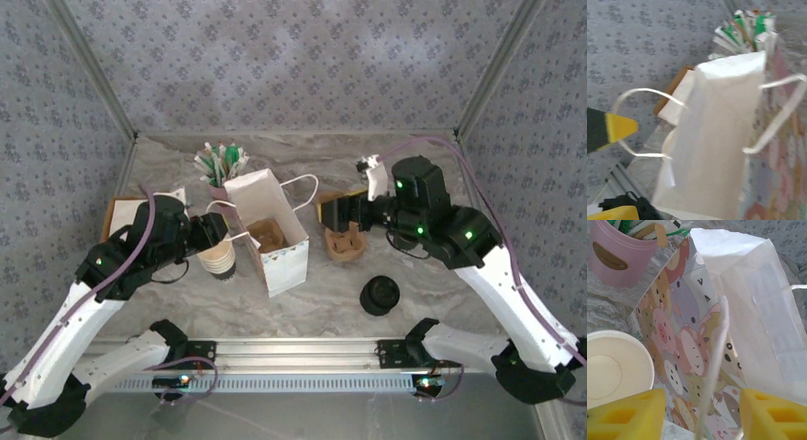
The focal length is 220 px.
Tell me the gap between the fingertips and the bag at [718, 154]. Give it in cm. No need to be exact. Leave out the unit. 28
